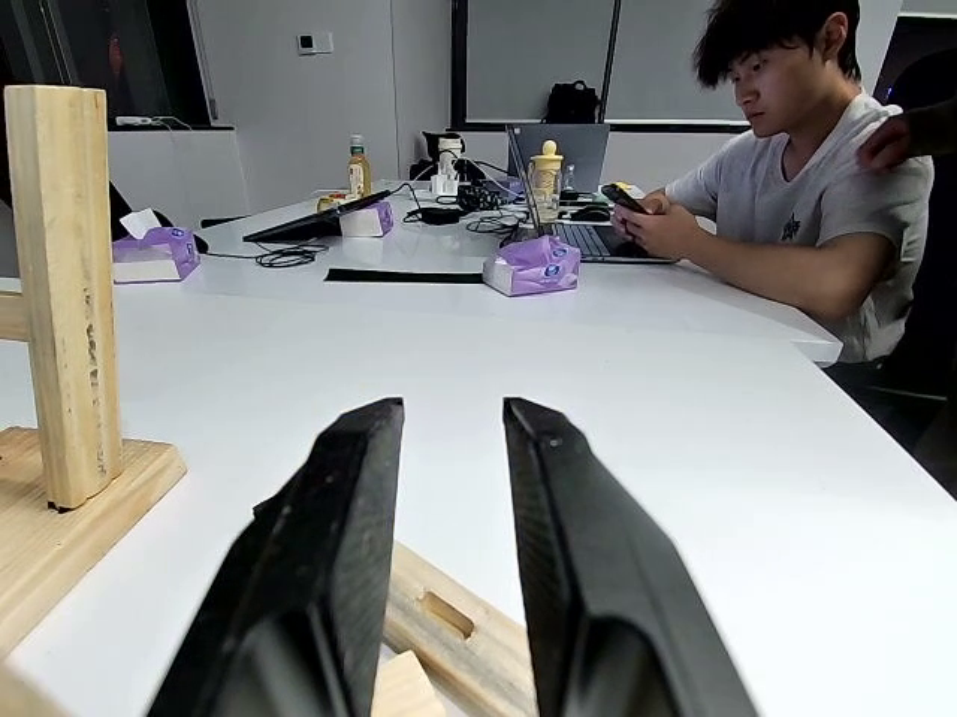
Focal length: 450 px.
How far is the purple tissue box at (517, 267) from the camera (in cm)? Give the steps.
True size ~ 13.6 cm
Edge pixels: (484, 272), (579, 260)
Apparent size = sqrt((579 - 484)**2 + (272 - 260)**2) = 96 px
Distance from the camera = focal length * true size / apparent size = 450 * 13.6 / 96 = 63.8 cm
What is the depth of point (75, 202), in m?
0.201
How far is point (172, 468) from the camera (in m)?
0.299
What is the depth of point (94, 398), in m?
0.240
